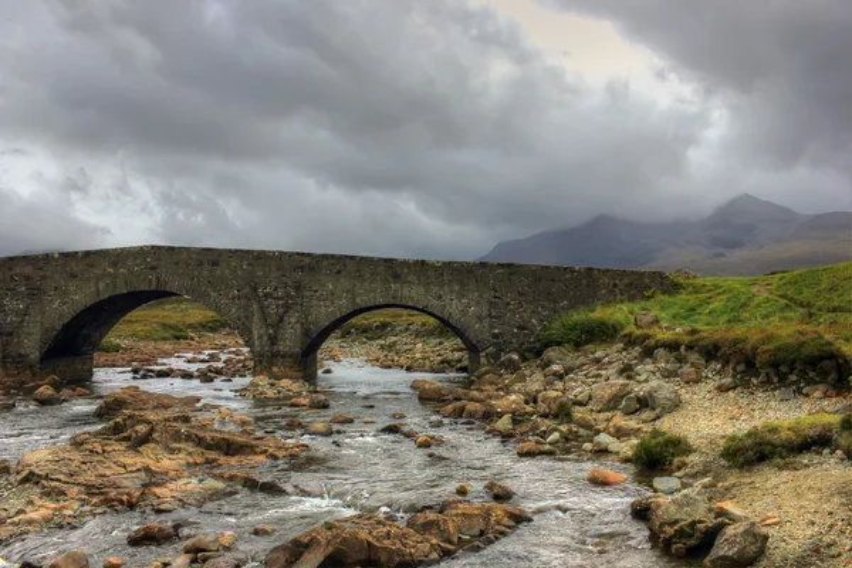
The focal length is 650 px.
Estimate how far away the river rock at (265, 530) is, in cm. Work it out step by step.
Edges: (252, 530), (276, 530)
True size ≈ 35.7 cm
Apparent size = 276 - 252 = 24 px
Distance from the camera = focal length × true size / apparent size = 650 × 35.7 / 24 = 966.9 cm
